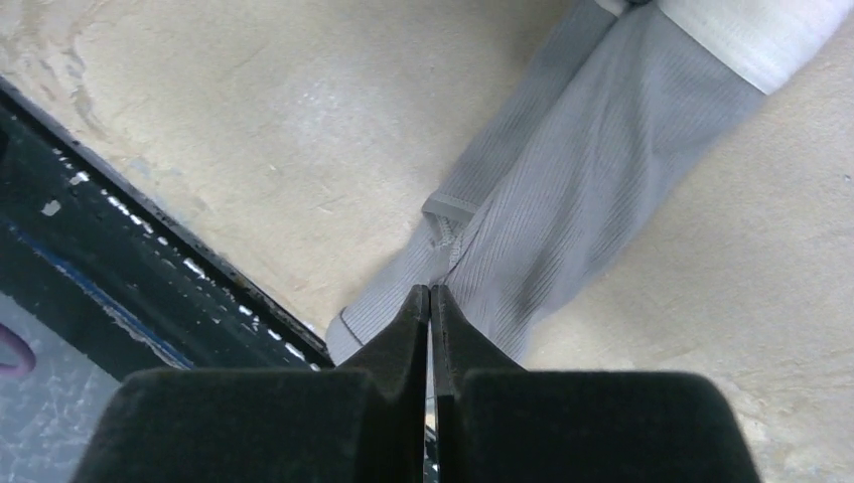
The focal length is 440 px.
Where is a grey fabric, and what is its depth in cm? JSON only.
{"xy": [576, 171], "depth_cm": 16.5}
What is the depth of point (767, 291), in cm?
18.9
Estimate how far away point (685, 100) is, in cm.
15.0
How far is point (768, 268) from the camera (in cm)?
18.5
